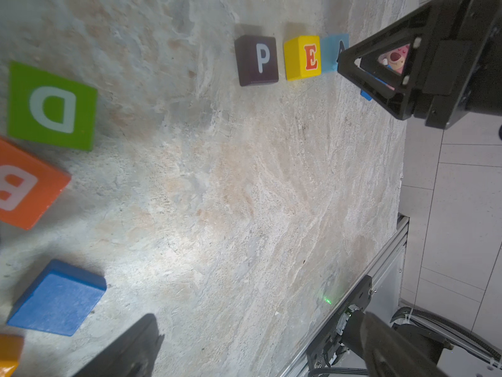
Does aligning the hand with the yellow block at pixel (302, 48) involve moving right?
Yes
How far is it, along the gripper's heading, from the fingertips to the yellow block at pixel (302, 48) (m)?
0.146
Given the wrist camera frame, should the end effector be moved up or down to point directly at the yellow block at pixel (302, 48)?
up
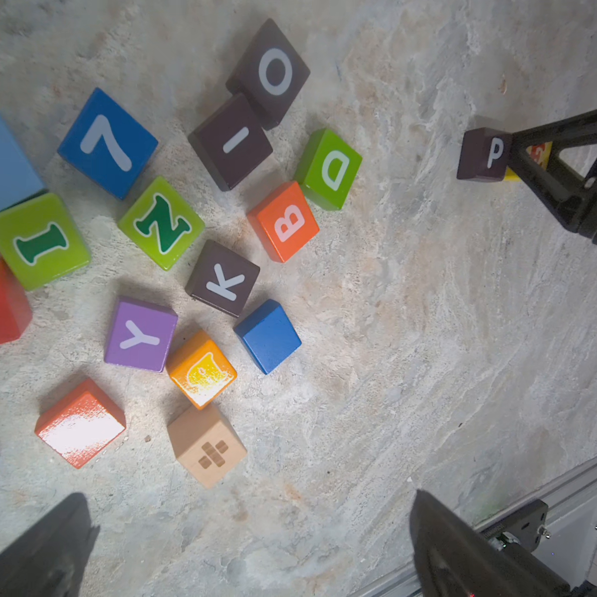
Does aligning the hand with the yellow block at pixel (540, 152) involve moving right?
Yes
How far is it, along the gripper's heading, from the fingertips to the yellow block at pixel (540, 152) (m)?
0.199
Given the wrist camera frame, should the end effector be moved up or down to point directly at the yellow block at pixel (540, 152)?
up
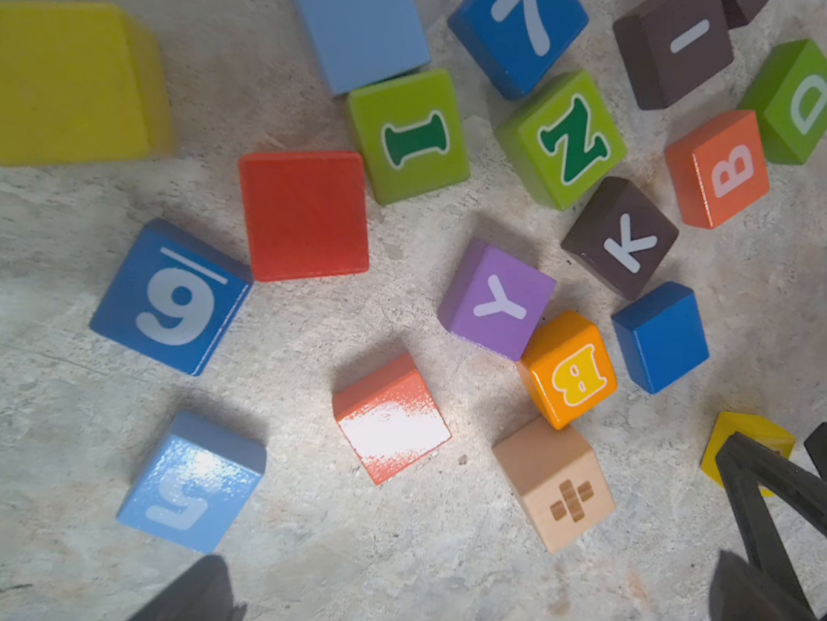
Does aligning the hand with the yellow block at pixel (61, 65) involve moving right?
No
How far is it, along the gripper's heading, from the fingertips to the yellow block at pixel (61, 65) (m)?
0.046
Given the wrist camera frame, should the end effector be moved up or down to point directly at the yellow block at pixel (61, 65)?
up
